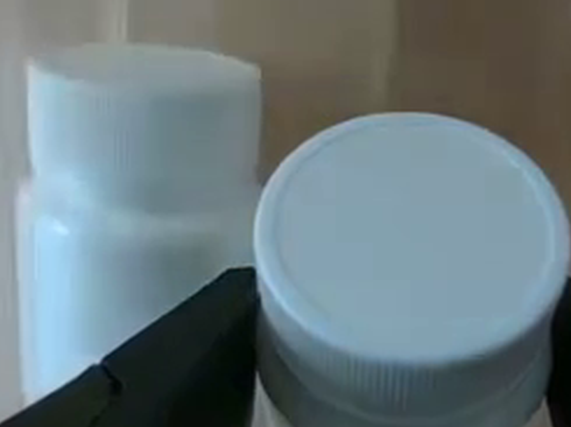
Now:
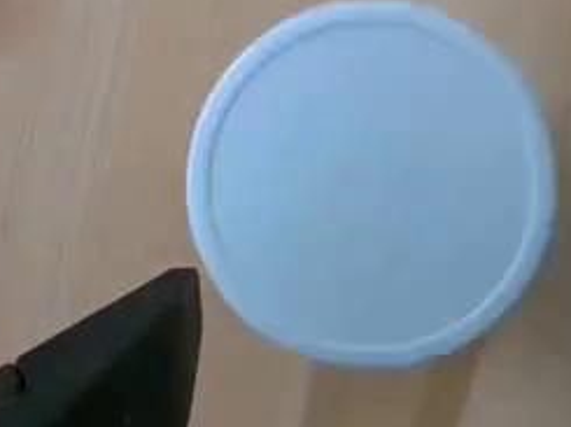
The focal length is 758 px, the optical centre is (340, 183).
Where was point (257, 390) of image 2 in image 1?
out of view
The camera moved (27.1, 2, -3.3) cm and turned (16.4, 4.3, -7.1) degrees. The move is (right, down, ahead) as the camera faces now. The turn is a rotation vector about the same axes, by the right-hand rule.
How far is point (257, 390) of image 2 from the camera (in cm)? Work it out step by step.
Match in image 1: out of view, so can't triangulate
Depth ≈ 14.6 cm
